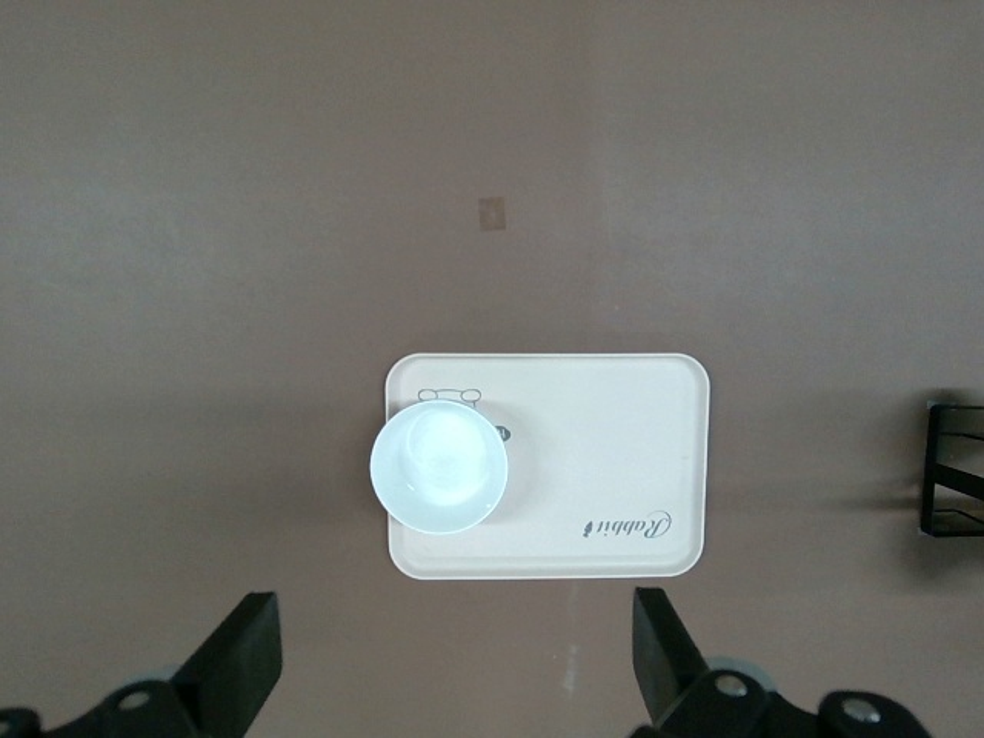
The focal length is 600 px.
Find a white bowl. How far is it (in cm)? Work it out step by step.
Pixel: (440, 468)
Edge pixels: (369, 467), (508, 467)
Size in the image = 508 - 369 = 139 px
Actual size ≈ 12.1 cm
Distance from the camera = focal length × actual size / size in the image = 600 × 12.1 / 139 = 52.2 cm
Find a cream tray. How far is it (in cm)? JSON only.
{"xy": [615, 446], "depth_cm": 57.6}
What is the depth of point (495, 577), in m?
0.587
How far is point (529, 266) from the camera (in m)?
0.557
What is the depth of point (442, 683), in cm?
59.8
